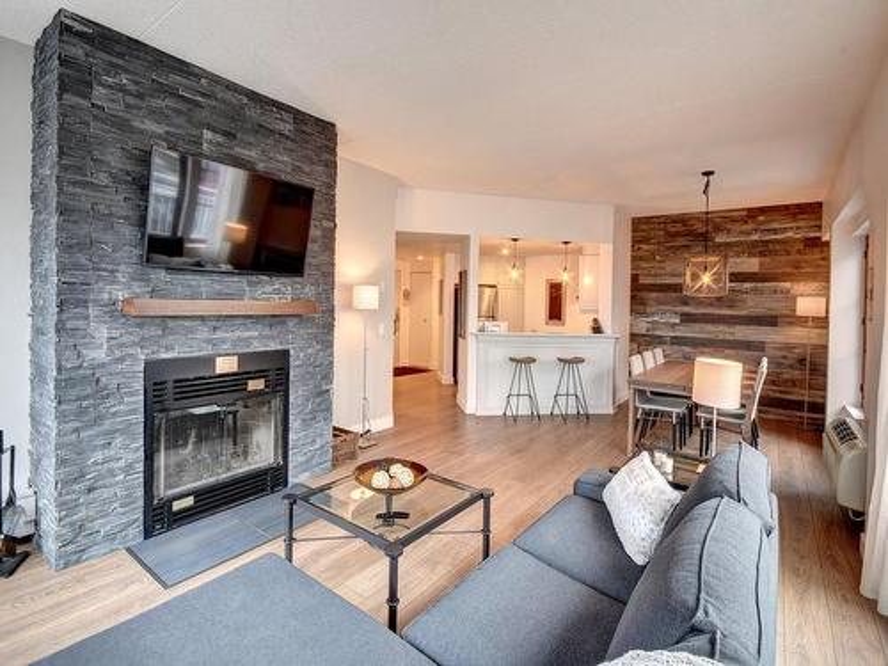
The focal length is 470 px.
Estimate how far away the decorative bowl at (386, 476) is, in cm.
239.3
